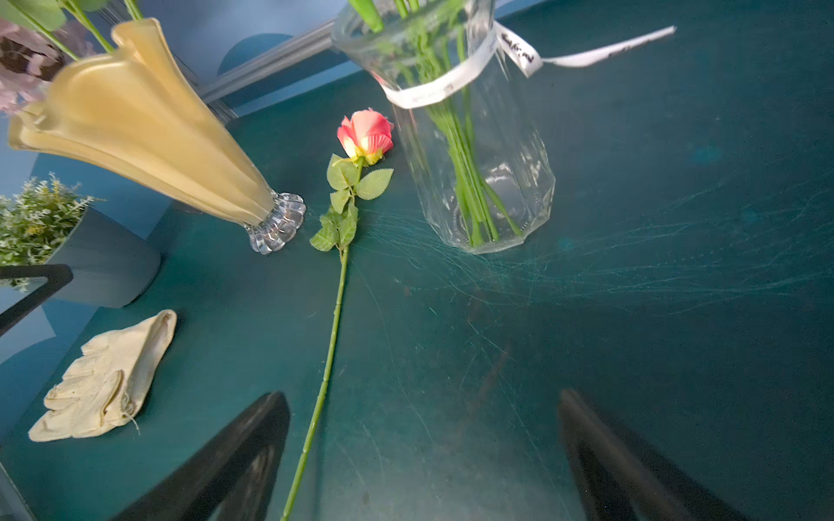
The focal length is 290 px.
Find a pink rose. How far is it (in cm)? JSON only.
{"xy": [363, 133], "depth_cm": 36.7}
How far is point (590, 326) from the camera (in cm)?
19.8
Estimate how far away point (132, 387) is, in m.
0.358
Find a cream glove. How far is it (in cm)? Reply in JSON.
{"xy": [97, 398], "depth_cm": 38.5}
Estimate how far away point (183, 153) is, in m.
0.287
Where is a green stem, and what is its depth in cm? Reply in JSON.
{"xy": [343, 252], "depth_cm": 33.0}
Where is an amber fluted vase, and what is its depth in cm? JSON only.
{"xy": [123, 116], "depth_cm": 24.6}
